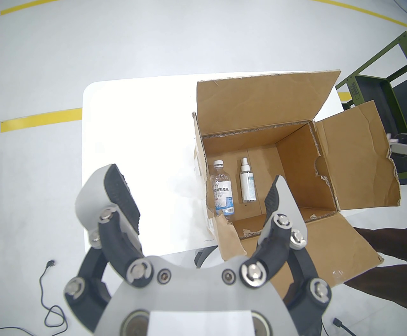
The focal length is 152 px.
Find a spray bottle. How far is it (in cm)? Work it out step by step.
Pixel: (247, 186)
Opposite edges: (244, 157), (249, 202)
Size in the image = √((249 - 244)² + (202 - 157)²) = 45 px
True size ≈ 14.0 cm
Depth = focal length · true size / size in the image = 152 · 14.0 / 45 = 47.3 cm
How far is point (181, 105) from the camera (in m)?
0.529
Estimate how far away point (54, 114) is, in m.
1.105
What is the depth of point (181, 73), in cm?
126.3
